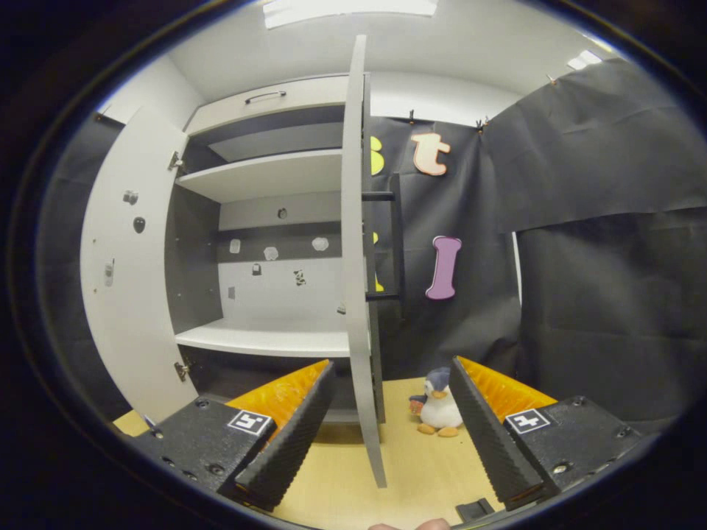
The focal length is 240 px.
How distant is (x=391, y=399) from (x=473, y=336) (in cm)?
51.0

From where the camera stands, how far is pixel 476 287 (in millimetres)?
898

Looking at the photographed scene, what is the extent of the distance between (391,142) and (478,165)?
0.42 m

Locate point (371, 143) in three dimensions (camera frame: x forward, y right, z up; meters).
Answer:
(0.922, 0.060, 0.617)

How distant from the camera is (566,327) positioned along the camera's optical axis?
53.0 centimetres

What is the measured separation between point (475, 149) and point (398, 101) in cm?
52.8

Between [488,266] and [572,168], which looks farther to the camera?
[488,266]

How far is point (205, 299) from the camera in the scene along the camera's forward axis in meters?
0.62

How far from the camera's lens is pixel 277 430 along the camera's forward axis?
2.81 inches

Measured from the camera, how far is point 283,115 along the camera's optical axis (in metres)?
0.47

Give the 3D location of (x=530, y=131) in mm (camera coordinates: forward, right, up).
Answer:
(569, 645, 601)

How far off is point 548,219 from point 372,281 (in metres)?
0.67

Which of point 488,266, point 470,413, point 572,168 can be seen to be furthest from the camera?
point 488,266

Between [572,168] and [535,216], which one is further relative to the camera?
[535,216]

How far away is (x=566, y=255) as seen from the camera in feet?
1.74

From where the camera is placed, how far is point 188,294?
0.54m

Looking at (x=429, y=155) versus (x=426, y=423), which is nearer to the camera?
(x=426, y=423)

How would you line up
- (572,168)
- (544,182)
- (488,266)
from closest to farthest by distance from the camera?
1. (572,168)
2. (544,182)
3. (488,266)

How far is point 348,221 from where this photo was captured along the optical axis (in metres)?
0.18

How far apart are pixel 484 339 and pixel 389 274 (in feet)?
1.85

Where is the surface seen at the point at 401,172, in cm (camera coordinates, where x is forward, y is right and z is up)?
(91.9, 19.4, 44.9)

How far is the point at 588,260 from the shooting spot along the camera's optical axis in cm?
45.0

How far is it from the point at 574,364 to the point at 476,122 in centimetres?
139.3
